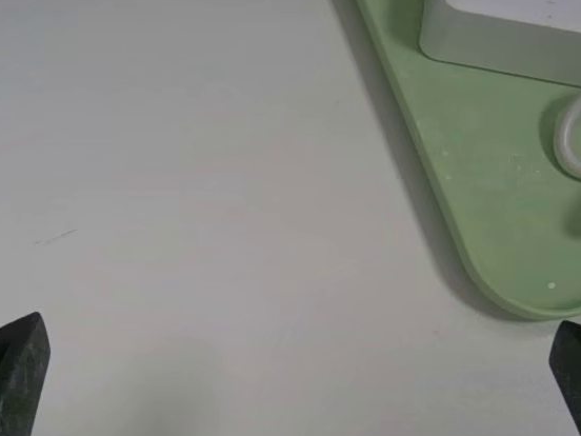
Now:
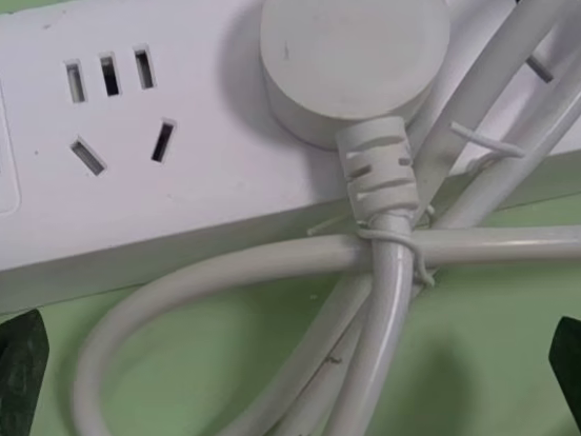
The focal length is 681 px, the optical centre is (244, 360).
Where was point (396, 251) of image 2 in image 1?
out of view
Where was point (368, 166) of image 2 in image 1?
out of view
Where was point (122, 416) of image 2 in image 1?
[569, 143]
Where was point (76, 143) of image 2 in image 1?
out of view
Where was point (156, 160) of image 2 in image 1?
out of view
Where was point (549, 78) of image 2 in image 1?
out of view
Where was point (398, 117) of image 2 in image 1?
out of view
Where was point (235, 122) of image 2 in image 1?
out of view
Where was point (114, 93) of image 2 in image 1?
out of view
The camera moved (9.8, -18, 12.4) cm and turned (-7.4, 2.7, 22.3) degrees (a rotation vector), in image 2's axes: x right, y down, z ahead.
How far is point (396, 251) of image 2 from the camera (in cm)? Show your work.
In image 1: out of view, so can't triangulate
Depth by eye ≈ 10.8 cm
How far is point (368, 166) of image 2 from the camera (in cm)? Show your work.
In image 1: out of view, so can't triangulate
Depth by eye ≈ 10.8 cm
